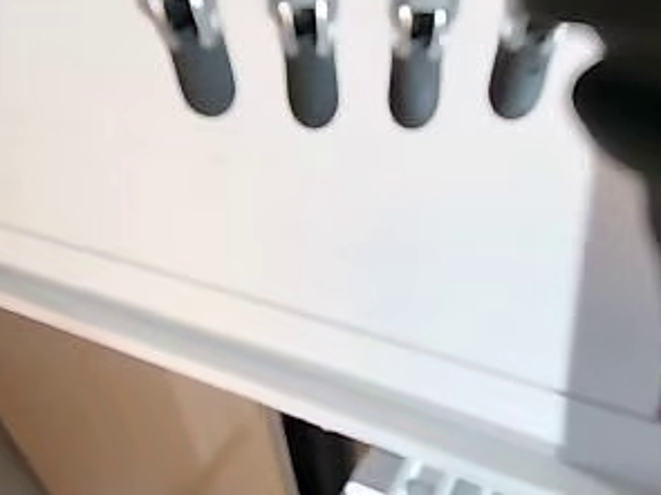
- Which one is more distant from the lens: the point at (x=375, y=411) or the point at (x=14, y=265)?
- The point at (x=14, y=265).
- Is the point at (x=408, y=413) set back farther from the camera than the point at (x=644, y=334)? Write 1 for yes and 0 for no.
- 1
- What's the range from the camera to the point at (x=657, y=352)?
- 12.0 in.
- What distance separates the point at (x=341, y=303) from the camera?
- 15.7 in.
